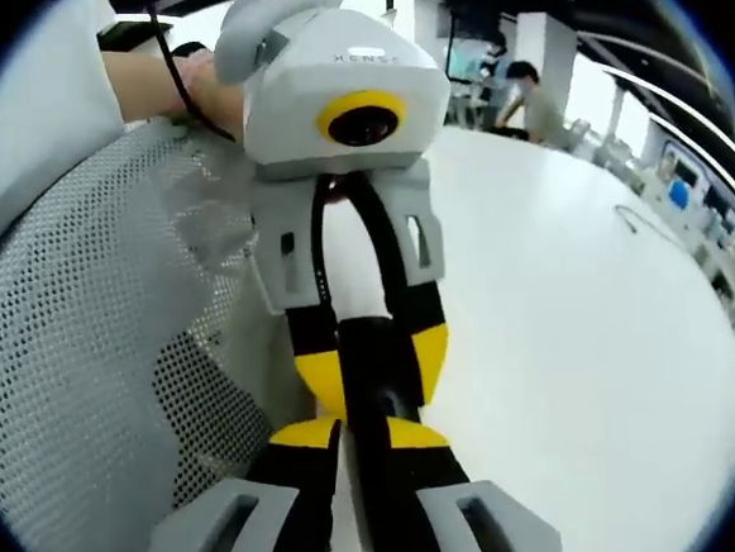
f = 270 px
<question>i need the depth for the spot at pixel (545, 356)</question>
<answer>16.4 cm from the camera.</answer>
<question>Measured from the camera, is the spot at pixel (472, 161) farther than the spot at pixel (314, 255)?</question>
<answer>yes</answer>
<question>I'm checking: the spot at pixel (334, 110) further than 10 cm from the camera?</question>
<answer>no</answer>
